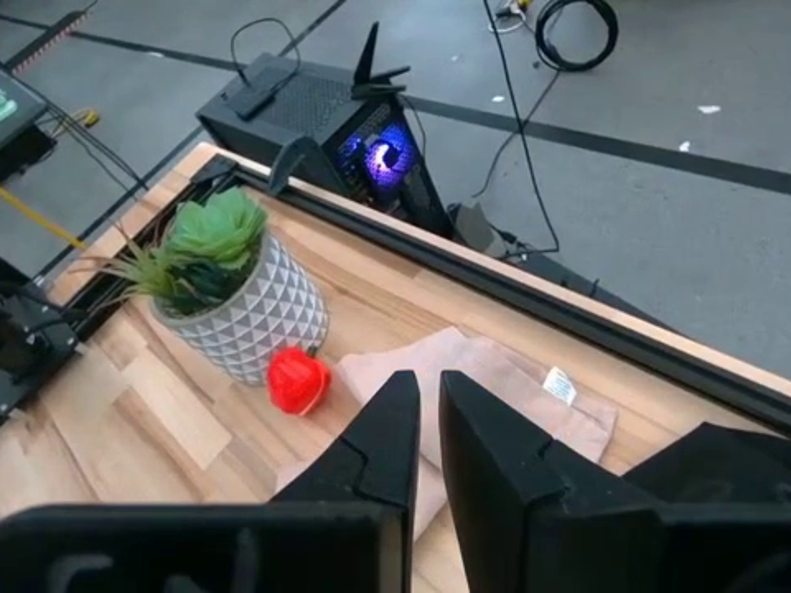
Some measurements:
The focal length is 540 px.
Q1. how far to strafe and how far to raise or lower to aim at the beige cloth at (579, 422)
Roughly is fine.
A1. Right 14 centimeters and down 17 centimeters

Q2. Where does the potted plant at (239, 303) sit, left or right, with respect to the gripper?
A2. Left

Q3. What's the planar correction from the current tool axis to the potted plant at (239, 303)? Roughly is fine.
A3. Left 13 centimeters and down 11 centimeters

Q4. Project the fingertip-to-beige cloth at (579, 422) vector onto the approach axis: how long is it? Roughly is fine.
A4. 25 centimeters

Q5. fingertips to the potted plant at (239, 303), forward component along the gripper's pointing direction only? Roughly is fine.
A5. 34 centimeters

